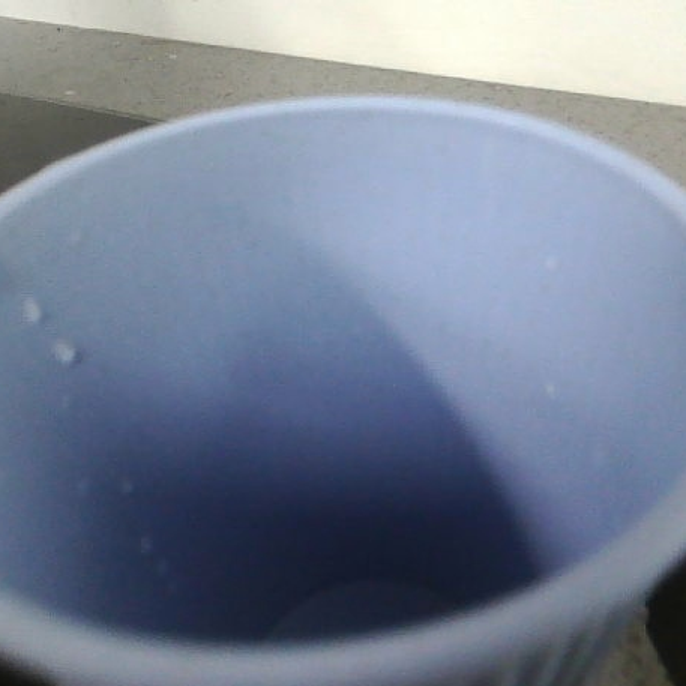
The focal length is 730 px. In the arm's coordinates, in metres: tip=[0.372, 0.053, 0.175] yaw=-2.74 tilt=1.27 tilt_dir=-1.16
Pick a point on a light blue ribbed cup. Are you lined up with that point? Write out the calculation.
Light blue ribbed cup: at (324, 407)
Going straight down, the gripper lands at: (391, 651)
Offset right in the picture: about -0.008 m
Offset up in the picture: about 0.022 m
Picture right, in the arm's axes = (cos(yaw), sin(yaw)) = (cos(-2.74), sin(-2.74)) = (-0.920, -0.391)
Picture up, in the arm's axes = (-sin(yaw), cos(yaw)) = (0.391, -0.920)
Move = offset right * picture right + offset up * picture up = -0.008 * (-0.920, -0.391) + 0.022 * (0.391, -0.920) = (0.016, -0.017) m
New position = tip + move = (0.372, 0.053) + (0.016, -0.017) = (0.388, 0.036) m
Length of the move = sqrt(0.016^2 + (-0.017)^2) = 0.023 m
Lined up (within 0.02 m)? 0.023 >= 0.02, so no
